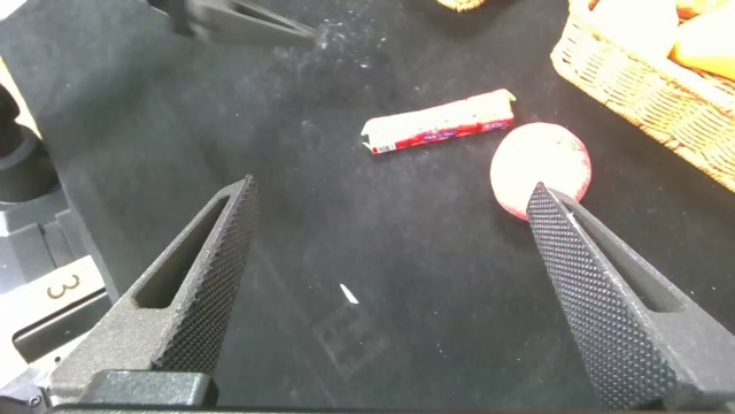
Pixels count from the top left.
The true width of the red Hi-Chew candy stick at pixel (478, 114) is three centimetres.
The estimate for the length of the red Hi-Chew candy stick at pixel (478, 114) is thirteen centimetres.
